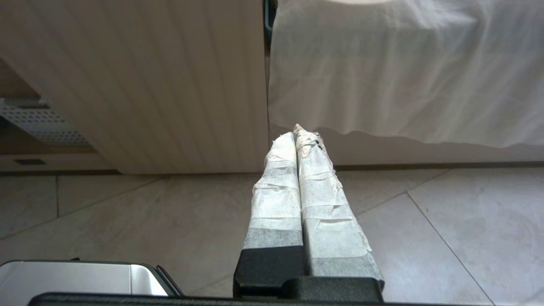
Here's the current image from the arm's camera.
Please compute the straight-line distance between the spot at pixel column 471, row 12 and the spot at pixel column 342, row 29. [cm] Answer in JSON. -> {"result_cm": 21.2}
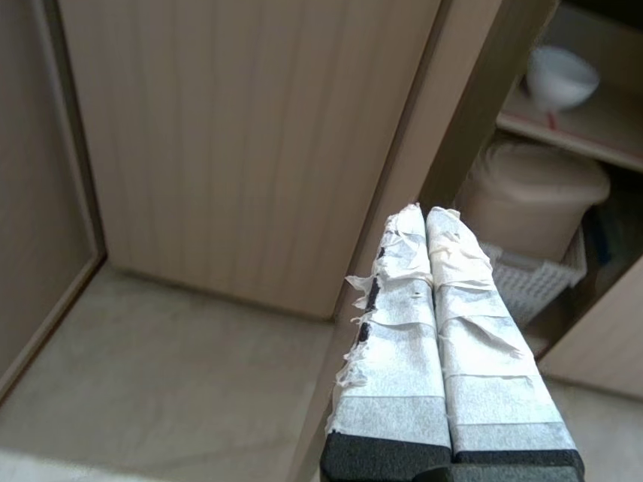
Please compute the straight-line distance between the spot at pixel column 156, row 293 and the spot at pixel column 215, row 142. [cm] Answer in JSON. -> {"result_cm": 41.7}
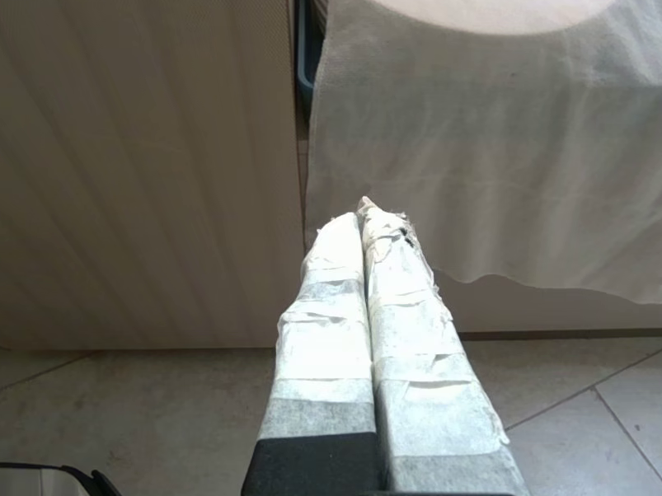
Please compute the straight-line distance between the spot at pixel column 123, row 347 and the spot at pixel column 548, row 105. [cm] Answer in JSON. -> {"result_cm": 58.6}
